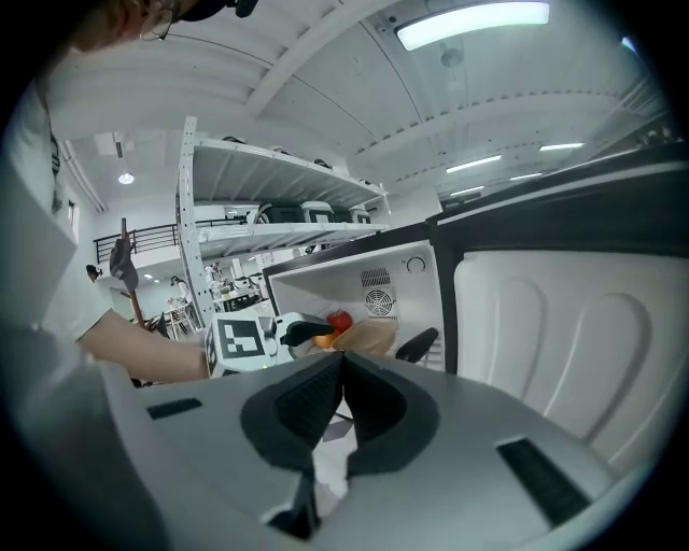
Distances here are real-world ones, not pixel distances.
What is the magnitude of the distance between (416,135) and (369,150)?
79.8cm

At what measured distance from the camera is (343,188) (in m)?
1.446

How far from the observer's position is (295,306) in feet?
1.442

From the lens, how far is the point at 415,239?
0.194 m

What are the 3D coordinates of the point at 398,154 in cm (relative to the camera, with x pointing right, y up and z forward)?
(106.5, 227.7, 263.2)

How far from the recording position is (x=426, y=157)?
2.814m

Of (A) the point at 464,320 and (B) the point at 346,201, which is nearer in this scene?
(A) the point at 464,320

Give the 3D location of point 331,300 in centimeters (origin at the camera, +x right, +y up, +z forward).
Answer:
(-4.3, -9.6, 55.0)

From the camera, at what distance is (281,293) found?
16.02 inches

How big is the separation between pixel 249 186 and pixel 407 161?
3382mm

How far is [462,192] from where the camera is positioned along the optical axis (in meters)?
3.937

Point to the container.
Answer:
[370, 340]

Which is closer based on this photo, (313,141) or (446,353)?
(446,353)

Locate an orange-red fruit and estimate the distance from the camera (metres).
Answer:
(338, 320), 0.487 metres

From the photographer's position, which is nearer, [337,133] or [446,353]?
[446,353]

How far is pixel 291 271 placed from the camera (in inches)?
13.38

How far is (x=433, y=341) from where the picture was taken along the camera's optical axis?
324 millimetres

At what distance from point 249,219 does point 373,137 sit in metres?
6.522

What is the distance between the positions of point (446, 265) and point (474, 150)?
4392 mm
